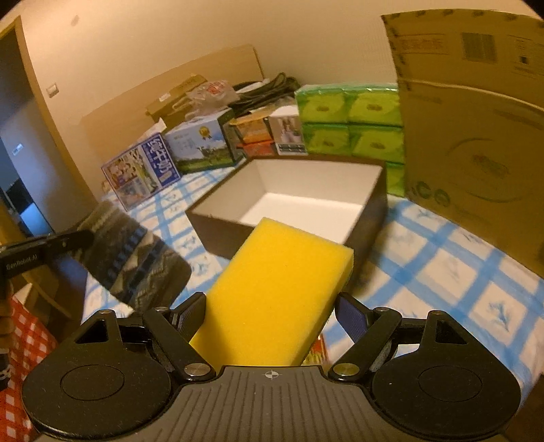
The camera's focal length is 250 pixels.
(1) What distance separates the spot at (172, 116) from the camera? In centimeters, please. Roughly is fine.
Solution: 130
(2) What distance is the spot at (184, 414) from the camera at? In centimeters, please. Roughly is fine.
Solution: 4
(3) Estimate how far the spot at (424, 305) lies from the spot at (184, 414) in the physical scene. In centimeters, please. Roughly is fine.
Solution: 38
(4) Find the depth of the spot at (238, 289). In centimeters, please. Roughly is fine.
Solution: 13
(5) Which object has the greater depth, the spot at (93, 128) or the spot at (424, 305)?
Solution: spot at (93, 128)
(6) camera to the spot at (288, 316) distance pls
In centimeters, please. Roughly is fine.
Solution: 12
(7) How far is the spot at (160, 87) from where the picture was taken? In centimeters, please. Roughly is fine.
Solution: 139
